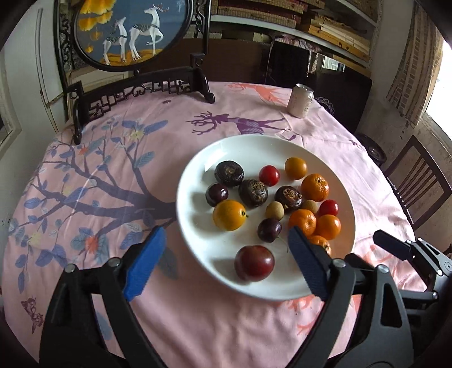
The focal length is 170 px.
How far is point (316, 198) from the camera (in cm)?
22.5
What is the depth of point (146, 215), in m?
0.209
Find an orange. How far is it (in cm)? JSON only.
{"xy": [314, 188], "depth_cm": 22.5}
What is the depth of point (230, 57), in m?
0.901
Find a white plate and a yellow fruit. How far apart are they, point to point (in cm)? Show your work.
White plate: at (214, 247), depth: about 18.2 cm
Yellow fruit: at (229, 215), depth: about 18.3 cm
Difference across the image: about 4.1 cm
Depth difference = 18.3 - 18.2 = 0.1 cm
Straight-line distance = sqrt(difference across the image^2 + depth difference^2) = sqrt(4.1^2 + 0.1^2) = 4.1 cm
